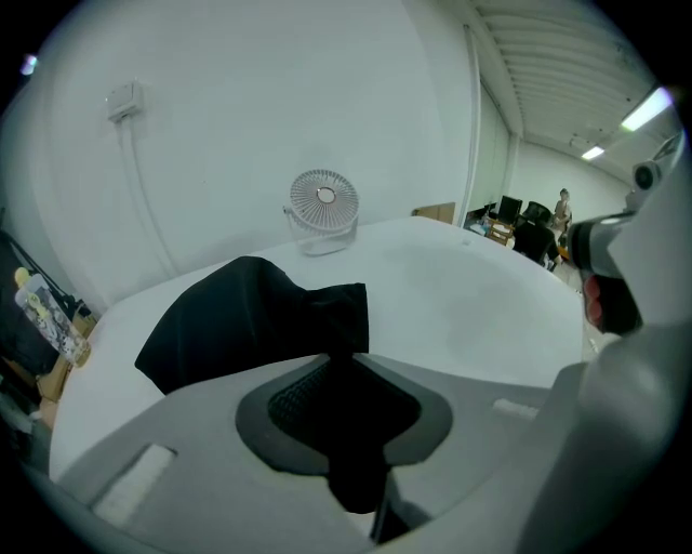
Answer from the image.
Query: depth from camera for the point at (231, 213)
Result: 0.391m
Query: Which object lies further away from the lens, the point at (382, 150) or the point at (380, 221)?
Result: the point at (380, 221)
Query: If I'm looking through this camera, how far away is the point at (327, 233)?
Result: 0.310m
Query: What's the range from the camera to the point at (448, 354)?
Result: 0.159m
Query: how far the point at (231, 213) from the point at (327, 233)
Result: 0.306m
Query: From the point at (380, 221), how far is the point at (252, 176)?
Result: 0.551m
Query: If you stretched a string from the point at (448, 354) straight to the point at (254, 193), how long would it be?
Result: 0.552m
Query: In this picture, how far from the camera is the point at (252, 176)?
Result: 0.379m
